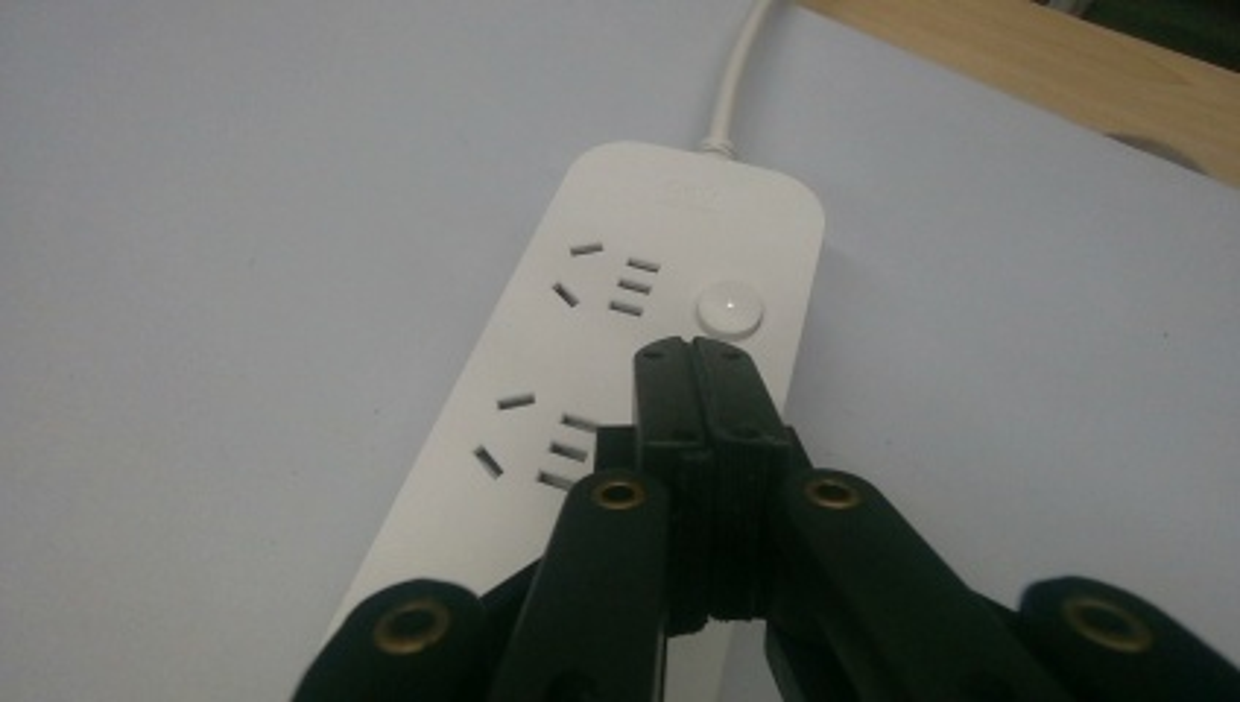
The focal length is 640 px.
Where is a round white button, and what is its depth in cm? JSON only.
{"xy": [729, 308], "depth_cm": 14.1}
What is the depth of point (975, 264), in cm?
18.7
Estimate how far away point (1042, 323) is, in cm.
17.7
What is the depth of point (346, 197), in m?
0.203
